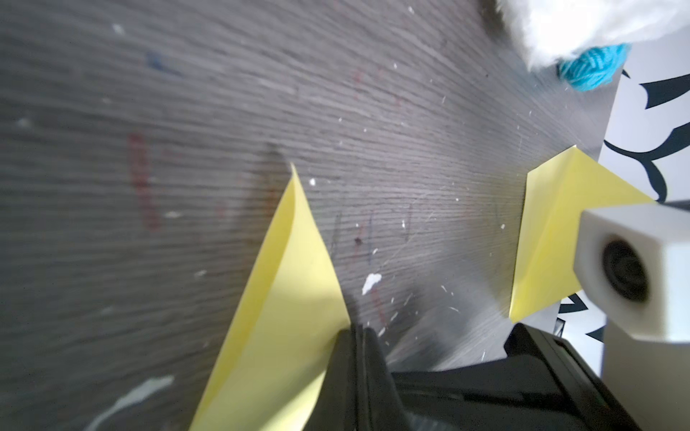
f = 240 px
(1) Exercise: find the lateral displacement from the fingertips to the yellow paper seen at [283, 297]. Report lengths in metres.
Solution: left: 0.019
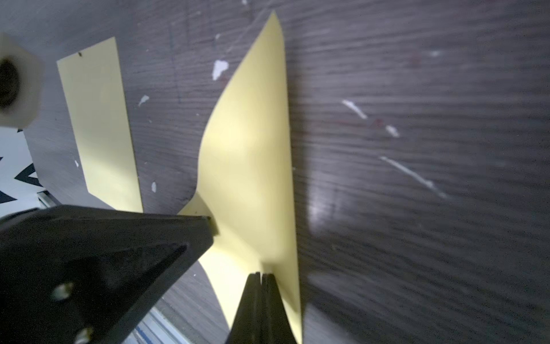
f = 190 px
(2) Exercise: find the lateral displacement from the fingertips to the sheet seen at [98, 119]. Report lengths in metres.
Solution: left: 0.165
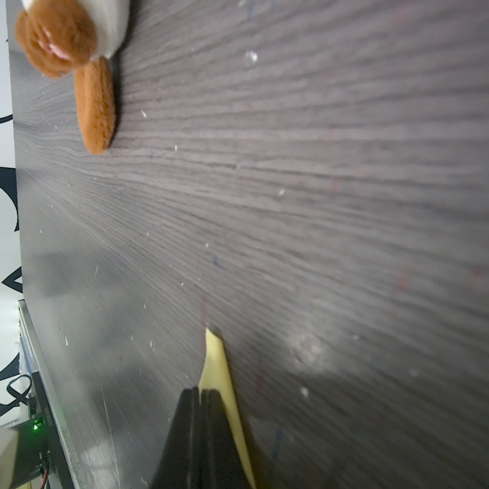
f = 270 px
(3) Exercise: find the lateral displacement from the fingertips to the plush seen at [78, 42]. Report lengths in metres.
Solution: left: 0.055
